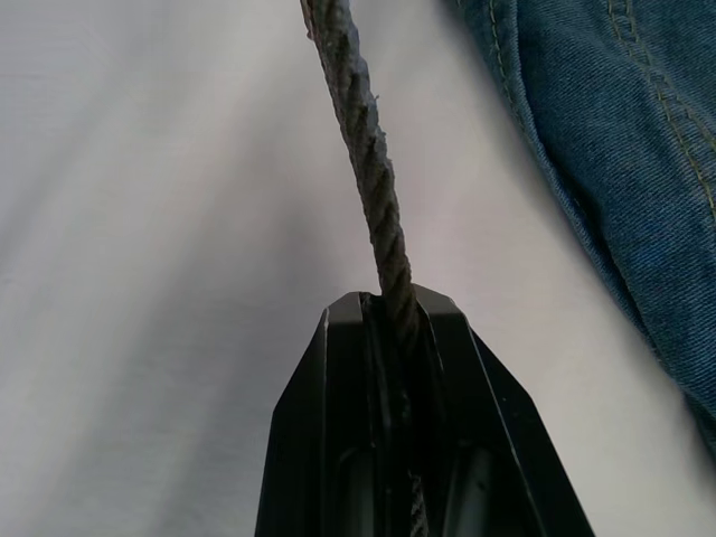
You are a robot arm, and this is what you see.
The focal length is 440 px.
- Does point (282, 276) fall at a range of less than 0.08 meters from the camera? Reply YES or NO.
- NO
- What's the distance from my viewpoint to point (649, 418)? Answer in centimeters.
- Close to 13.6 centimeters.
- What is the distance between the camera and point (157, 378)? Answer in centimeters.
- 11.8 centimeters.
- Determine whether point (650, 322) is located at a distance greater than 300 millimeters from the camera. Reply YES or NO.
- NO
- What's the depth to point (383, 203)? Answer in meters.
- Point (383, 203) sits about 0.068 meters away.
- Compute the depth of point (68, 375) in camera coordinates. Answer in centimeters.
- I'd estimate 11.7 centimeters.
